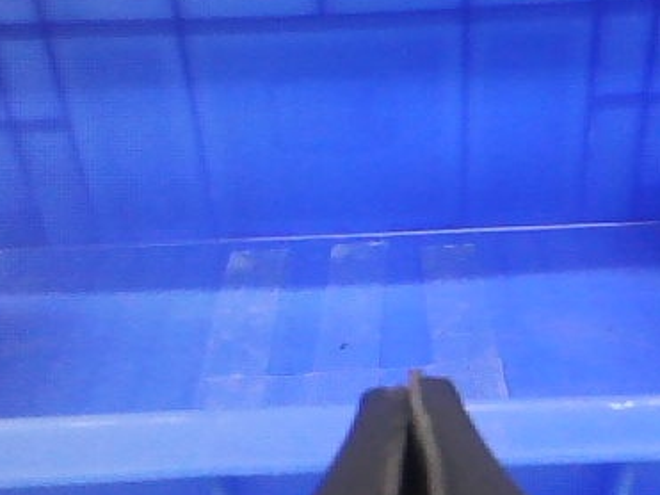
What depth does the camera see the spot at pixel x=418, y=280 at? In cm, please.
43.3
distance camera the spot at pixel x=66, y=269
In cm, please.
46.7
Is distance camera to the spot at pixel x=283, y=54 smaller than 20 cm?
Nope
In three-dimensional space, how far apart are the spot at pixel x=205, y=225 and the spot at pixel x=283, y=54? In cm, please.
10.6
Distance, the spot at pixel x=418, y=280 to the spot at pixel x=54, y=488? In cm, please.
29.4
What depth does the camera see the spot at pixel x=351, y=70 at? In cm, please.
41.9
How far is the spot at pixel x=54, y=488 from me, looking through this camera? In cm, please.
15.4
